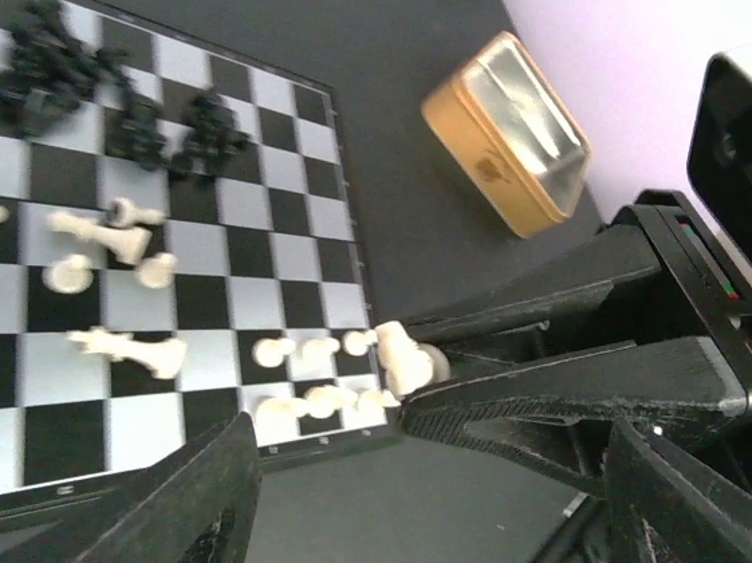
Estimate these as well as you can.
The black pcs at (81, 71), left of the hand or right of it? left
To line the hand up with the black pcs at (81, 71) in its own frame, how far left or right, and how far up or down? left by 18.9 cm, up by 4.7 cm
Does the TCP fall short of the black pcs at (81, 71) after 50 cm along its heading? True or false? false
